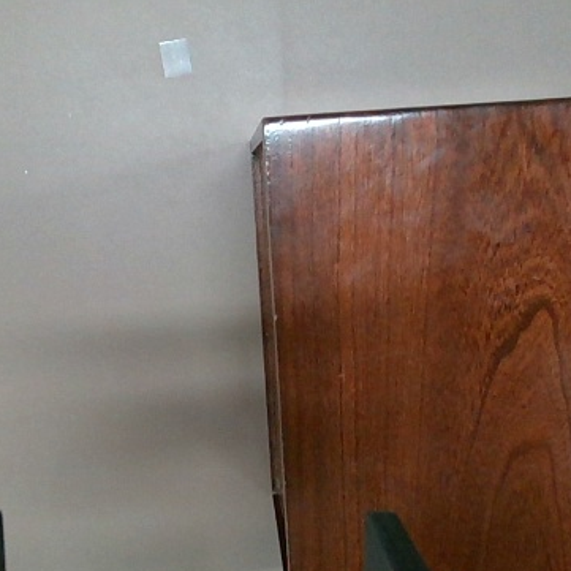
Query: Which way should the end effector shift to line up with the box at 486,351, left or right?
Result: right
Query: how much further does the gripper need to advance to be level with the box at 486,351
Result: approx. 19.9 cm
